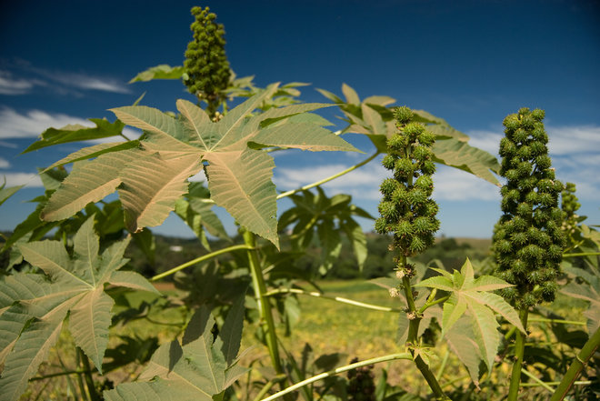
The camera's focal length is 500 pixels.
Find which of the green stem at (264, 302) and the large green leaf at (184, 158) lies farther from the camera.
the green stem
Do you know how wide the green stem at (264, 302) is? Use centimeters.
around 1.7 cm
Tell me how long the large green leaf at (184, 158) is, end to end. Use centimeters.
around 31.7 cm
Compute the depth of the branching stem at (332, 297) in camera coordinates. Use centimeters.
around 71.2 cm
